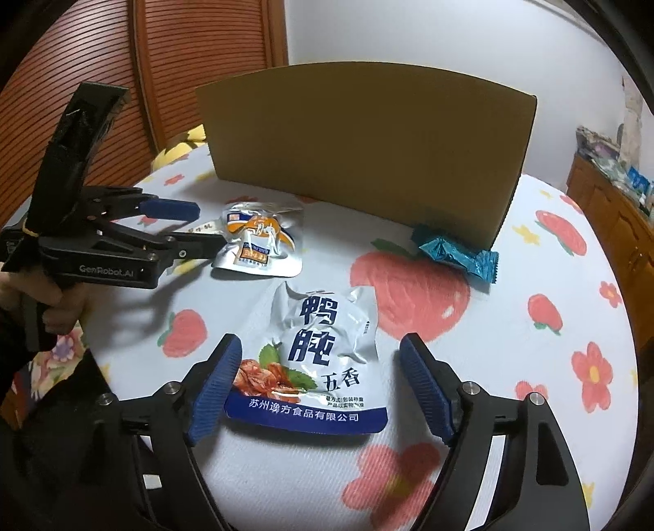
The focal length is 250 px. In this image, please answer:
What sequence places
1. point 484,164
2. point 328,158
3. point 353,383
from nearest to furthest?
point 353,383, point 484,164, point 328,158

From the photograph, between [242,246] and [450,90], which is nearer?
[450,90]

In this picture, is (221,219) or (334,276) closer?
(334,276)

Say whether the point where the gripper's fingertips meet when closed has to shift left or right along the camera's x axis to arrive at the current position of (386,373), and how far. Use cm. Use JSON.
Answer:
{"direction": "right", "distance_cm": 3.1}

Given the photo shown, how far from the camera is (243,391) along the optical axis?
9.4 centimetres

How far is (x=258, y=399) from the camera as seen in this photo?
3.55 inches

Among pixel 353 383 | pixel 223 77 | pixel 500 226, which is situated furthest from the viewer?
pixel 223 77

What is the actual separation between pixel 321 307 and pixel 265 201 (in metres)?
0.152

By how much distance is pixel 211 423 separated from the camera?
0.230 feet

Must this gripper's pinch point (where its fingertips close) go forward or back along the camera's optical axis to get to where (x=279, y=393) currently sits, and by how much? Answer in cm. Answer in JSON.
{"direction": "back", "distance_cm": 3.7}

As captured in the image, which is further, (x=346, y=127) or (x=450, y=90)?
(x=346, y=127)

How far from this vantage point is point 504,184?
12.0 centimetres

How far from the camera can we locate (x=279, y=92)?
157 mm

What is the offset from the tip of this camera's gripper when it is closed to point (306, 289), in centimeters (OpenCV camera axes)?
(-0.9, -2.5, 2.3)

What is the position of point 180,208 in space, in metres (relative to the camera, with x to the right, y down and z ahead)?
(-0.130, -0.058, 0.204)

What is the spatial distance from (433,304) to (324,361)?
3.02 inches

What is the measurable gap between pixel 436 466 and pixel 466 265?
0.120m

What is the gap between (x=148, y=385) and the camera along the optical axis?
0.108m

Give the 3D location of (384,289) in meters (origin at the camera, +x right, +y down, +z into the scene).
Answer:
(0.039, 0.011, 0.148)

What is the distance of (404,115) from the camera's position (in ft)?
0.419

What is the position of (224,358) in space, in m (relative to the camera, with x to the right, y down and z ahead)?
(-0.038, 0.035, 0.090)

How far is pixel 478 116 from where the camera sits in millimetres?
102

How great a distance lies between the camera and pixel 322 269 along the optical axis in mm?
163

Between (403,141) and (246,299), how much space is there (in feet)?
0.468

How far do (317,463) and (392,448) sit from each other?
3.3 centimetres

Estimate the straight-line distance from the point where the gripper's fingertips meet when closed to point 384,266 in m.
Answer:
0.065

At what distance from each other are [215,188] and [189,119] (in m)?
0.791
